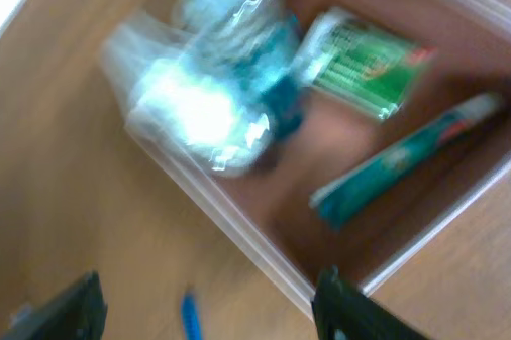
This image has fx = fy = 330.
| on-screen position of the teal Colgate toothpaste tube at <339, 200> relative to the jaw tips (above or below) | Above |
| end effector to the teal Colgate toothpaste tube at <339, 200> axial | 16 centimetres |
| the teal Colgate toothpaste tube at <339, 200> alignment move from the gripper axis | Right 11 centimetres and down 7 centimetres |
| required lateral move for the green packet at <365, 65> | Right |
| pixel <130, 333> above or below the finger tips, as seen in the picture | Below |
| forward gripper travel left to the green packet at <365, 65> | 19 centimetres |
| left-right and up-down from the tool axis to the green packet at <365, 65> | Right 12 centimetres and up 4 centimetres |
